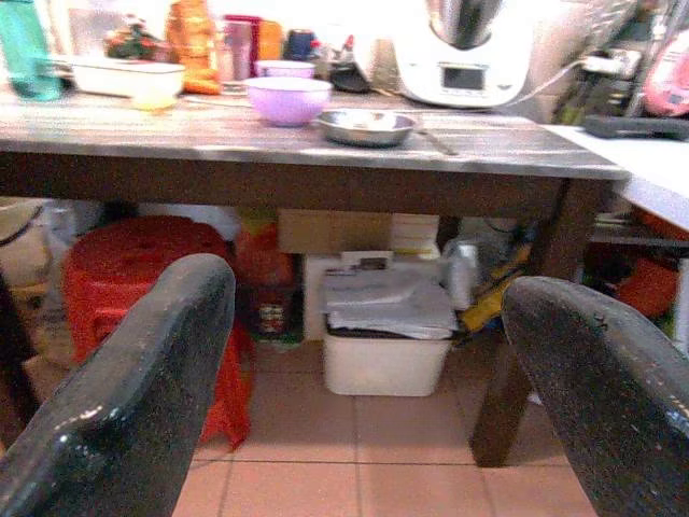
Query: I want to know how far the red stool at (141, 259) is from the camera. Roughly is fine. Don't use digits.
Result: Eighty-two centimetres.
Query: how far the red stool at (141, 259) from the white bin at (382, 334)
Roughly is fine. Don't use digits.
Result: Fifty-three centimetres.
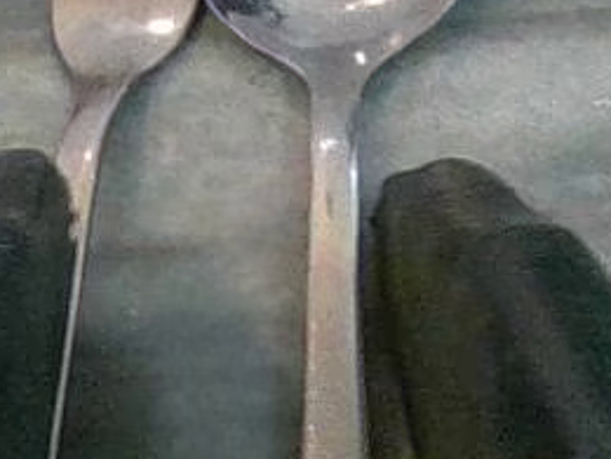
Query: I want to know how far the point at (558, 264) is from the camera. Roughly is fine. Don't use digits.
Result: Eight centimetres.
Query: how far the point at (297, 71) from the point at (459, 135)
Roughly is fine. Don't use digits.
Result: Two centimetres.
